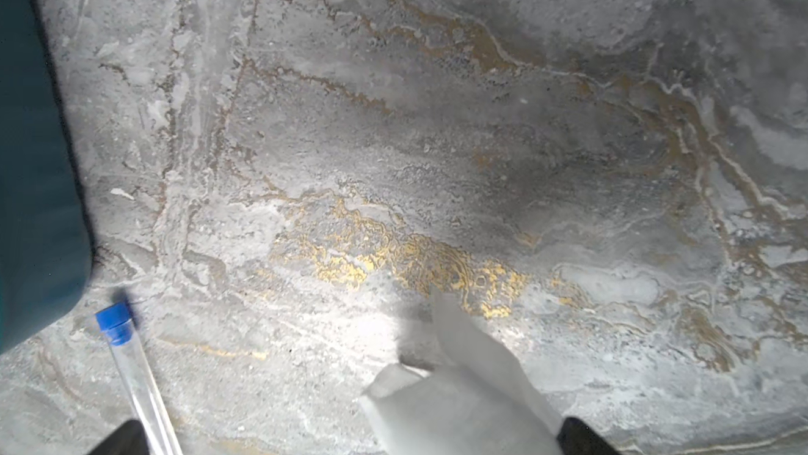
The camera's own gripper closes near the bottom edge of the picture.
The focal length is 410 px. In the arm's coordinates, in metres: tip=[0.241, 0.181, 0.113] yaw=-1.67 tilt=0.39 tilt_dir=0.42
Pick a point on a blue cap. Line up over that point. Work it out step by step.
Blue cap: pixel (112, 319)
Going straight down, the gripper lands at: (403, 294)
Gap right in the image ≈ -0.159 m
Gap up in the image ≈ -0.022 m
Image right, in the arm's axes = (cos(yaw), sin(yaw)) = (cos(-1.67), sin(-1.67)) = (-0.099, -0.995)
Image up, in the arm's axes = (-sin(yaw), cos(yaw)) = (0.995, -0.099)
Move = gap right × image right + gap up × image up = -0.159 × (-0.099, -0.995) + (-0.022) × (0.995, -0.099) = (-0.006, 0.160) m
Target = tip + move = (0.241, 0.181) + (-0.006, 0.160) = (0.235, 0.341) m
Distance to move = √((-0.006)² + 0.160²) = 0.160 m
Already lined up (within 0.02 m)? 0.160 ≥ 0.02, so no
